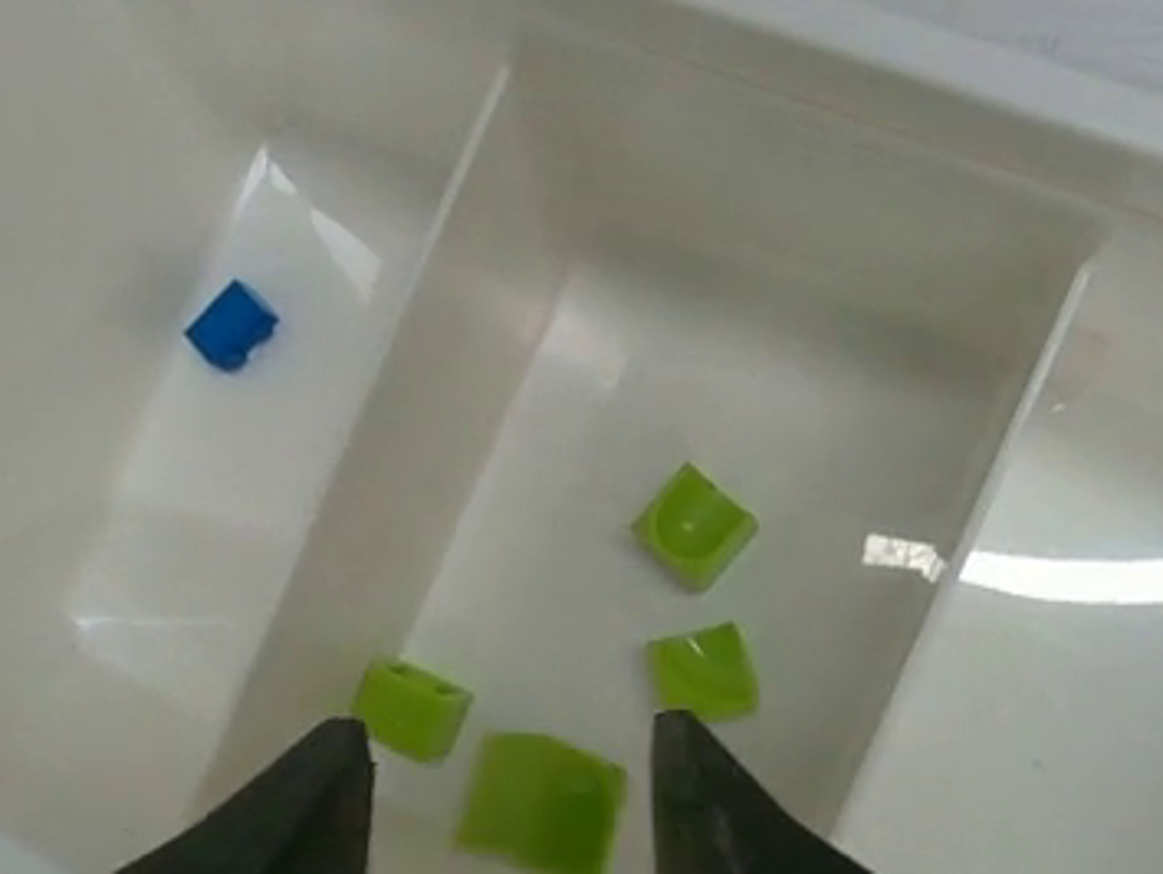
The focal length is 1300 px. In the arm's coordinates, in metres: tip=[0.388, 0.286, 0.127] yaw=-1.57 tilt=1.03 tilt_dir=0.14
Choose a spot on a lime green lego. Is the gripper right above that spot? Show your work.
Lime green lego: at (543, 796)
Where the gripper would land: (650, 747)
Offset right in the picture ≈ -0.020 m
Offset up in the picture ≈ -0.009 m
Picture right, in the arm's axes = (cos(yaw), sin(yaw)) = (cos(-1.57), sin(-1.57)) = (0.001, -1.000)
Picture up, in the arm's axes = (-sin(yaw), cos(yaw)) = (1.000, 0.001)
Move = offset right · picture right + offset up · picture up = -0.020 · (0.001, -1.000) + (-0.009) · (1.000, 0.001) = (-0.009, 0.020) m
Target = tip + move = (0.388, 0.286) + (-0.009, 0.020) = (0.379, 0.306) m
Distance to move = √((-0.009)² + 0.020²) = 0.022 m
Lined up (within 0.02 m)? 0.022 ≥ 0.02, so no
